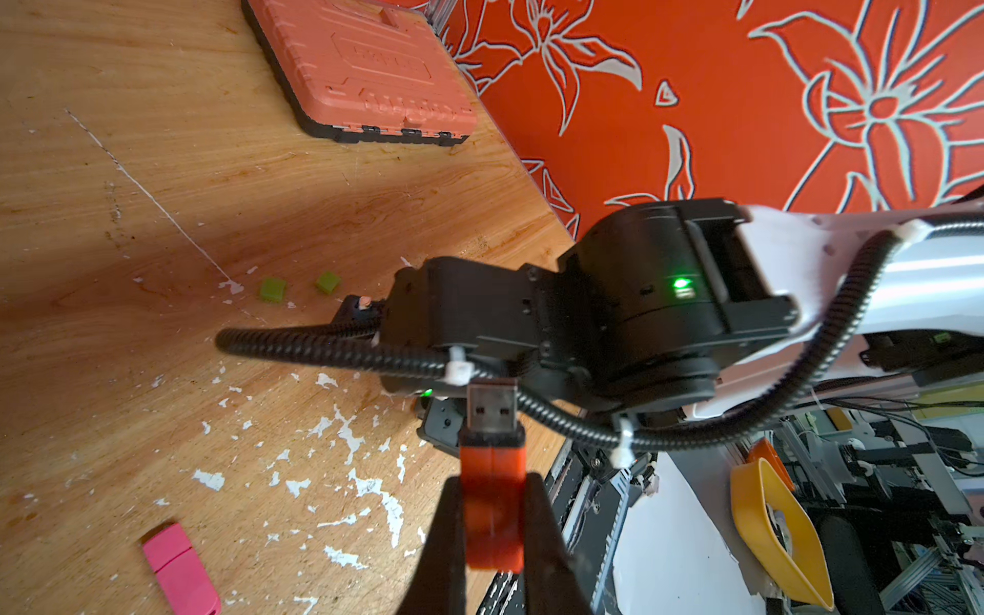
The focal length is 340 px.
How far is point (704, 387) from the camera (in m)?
0.147
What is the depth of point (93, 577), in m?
0.193
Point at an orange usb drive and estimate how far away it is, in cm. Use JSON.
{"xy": [493, 436], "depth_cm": 8.5}
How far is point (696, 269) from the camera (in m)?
0.156
